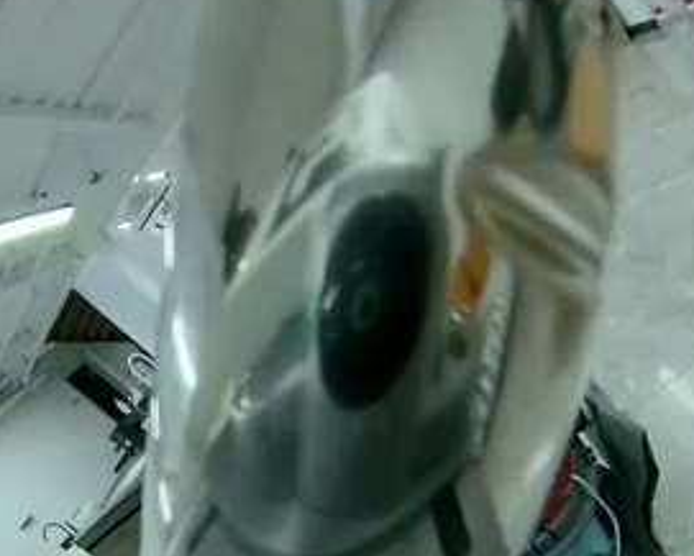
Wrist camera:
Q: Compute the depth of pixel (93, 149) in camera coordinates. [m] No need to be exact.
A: approximately 3.2 meters
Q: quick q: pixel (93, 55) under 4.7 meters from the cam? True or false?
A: true
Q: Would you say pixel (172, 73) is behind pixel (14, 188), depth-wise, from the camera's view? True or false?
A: true
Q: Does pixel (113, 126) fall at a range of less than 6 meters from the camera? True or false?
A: true
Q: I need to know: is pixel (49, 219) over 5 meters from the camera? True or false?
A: false
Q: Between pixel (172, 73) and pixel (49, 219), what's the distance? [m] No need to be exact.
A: approximately 1.9 meters
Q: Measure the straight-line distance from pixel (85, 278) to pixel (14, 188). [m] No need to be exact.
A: approximately 2.1 meters
